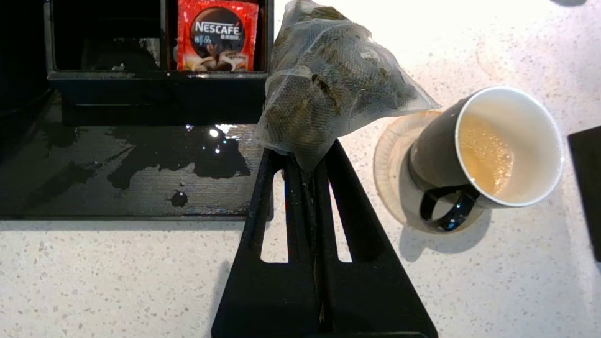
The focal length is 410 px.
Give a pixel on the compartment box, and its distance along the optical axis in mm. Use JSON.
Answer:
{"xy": [155, 85], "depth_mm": 296}

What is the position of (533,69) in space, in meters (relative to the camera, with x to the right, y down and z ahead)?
(0.247, -0.106, 0.448)

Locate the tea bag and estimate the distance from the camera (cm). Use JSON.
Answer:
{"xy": [332, 82], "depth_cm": 11.0}

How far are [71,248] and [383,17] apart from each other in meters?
0.364

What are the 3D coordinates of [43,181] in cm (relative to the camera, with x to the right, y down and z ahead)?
(-20.9, 1.0, 31.1)

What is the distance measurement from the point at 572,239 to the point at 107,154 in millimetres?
450

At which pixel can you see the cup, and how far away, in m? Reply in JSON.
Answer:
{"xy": [431, 147], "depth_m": 0.336}

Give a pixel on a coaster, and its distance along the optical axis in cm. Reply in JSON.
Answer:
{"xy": [388, 172], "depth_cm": 39.0}

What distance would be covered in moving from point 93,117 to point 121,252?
0.116 m

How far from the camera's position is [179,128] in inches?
13.55

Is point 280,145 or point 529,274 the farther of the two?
point 529,274

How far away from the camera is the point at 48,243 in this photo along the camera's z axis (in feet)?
1.012

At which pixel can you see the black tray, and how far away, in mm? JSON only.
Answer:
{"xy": [55, 178], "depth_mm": 313}

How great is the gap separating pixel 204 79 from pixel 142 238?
142 millimetres

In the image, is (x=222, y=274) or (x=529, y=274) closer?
(x=222, y=274)

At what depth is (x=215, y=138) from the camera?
35.1 centimetres

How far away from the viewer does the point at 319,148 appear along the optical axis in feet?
0.391

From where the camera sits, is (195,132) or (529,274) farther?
(529,274)

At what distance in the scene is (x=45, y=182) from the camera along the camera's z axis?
0.311 metres

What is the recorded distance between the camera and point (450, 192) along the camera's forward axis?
0.330m

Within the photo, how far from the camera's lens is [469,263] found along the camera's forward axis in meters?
0.395

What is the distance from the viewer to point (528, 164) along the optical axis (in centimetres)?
33.5
